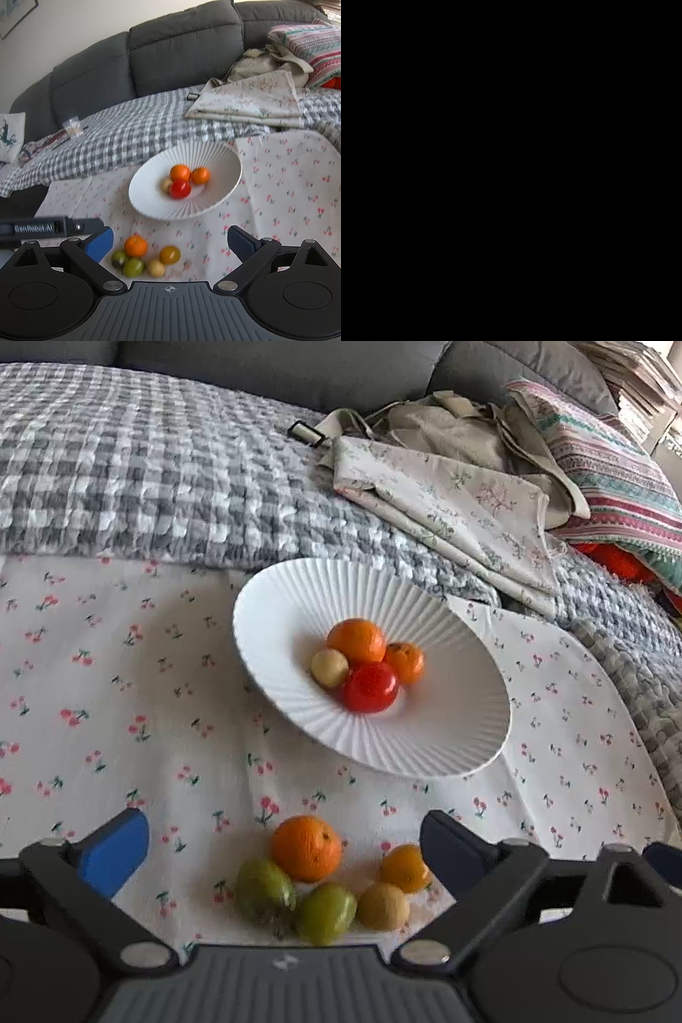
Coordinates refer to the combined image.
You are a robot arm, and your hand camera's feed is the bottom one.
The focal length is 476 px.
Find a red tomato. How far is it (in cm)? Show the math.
Location: (368, 686)
Edges: (341, 691), (399, 686)
Apparent size = √((399 - 341)² + (691 - 686)²) = 58 px
True size ≈ 4.0 cm
Depth = focal length × true size / apparent size = 476 × 4.0 / 58 = 32.8 cm
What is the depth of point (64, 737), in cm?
25.7
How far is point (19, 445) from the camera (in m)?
0.34
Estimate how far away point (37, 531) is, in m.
0.33
